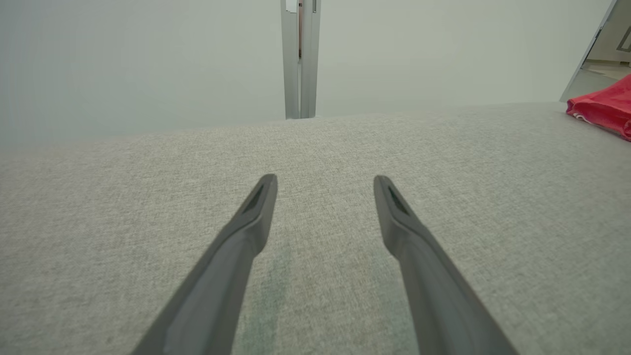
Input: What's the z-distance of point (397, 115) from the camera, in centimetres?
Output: 30.7 cm
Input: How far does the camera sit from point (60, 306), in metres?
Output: 0.096 m
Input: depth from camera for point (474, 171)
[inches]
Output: 7.5 in
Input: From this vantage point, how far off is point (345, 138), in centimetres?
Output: 23.6 cm
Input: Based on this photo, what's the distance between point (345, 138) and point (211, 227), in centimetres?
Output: 14.9 cm
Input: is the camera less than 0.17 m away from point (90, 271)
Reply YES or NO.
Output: YES
